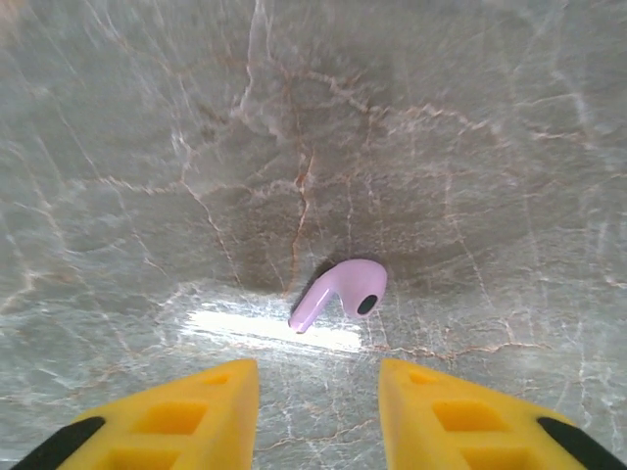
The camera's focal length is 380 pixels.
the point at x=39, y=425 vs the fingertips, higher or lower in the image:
lower
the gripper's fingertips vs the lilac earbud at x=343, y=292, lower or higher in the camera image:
lower
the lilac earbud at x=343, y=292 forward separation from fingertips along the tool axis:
1.9 centimeters
